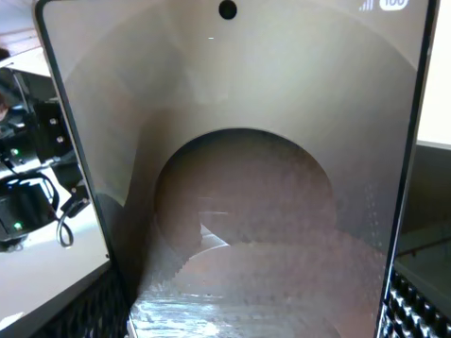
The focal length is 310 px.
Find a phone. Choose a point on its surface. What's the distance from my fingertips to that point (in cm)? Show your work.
Where the fingertips would meet: at (257, 277), depth: about 9.5 cm
Phone: at (240, 98), depth: about 7.2 cm
Ahead = object depth - fingertip depth = 7.2 - 9.5 = -2.3 cm
Right of the fingertips: about -0.4 cm
Down from the fingertips: about -5.0 cm
Total distance = sqrt(ahead^2 + right^2 + down^2) = sqrt((-2.3)^2 + (-0.4)^2 + (-5.0)^2) = 5.5 cm
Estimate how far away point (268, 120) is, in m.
0.074
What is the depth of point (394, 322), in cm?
8.3
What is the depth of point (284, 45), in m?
0.066
